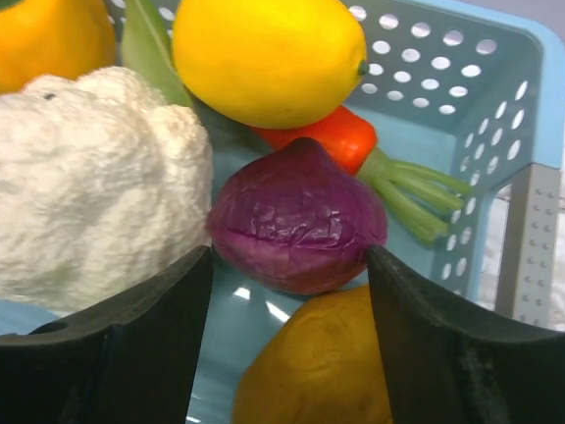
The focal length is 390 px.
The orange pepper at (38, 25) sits 15 cm from the gripper's fingertips.
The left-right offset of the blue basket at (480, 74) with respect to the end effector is 9 cm right.
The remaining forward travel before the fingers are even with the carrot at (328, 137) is 6 cm.
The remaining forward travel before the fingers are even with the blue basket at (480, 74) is 8 cm.
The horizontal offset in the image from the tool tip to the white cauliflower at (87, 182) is 7 cm left.
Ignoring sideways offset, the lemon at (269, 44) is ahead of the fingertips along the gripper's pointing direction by 5 cm.
